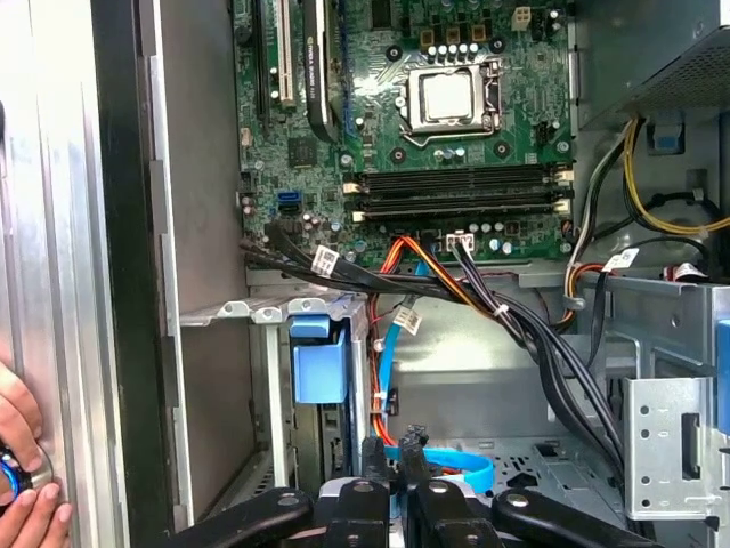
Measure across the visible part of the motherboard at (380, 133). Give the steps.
True span: about 24.4 cm
Endpoints: (240, 133), (570, 133)
Apparent span = 570 - 240 = 330 px
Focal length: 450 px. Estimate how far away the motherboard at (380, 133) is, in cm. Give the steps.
Distance = focal length * true span / apparent span = 450 * 24.4 / 330 = 33.3 cm
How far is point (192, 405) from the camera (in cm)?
25.4
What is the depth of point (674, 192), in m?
0.331
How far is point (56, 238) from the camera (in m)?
0.378
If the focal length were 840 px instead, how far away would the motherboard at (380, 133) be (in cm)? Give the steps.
Distance = focal length * true span / apparent span = 840 * 24.4 / 330 = 62.1 cm
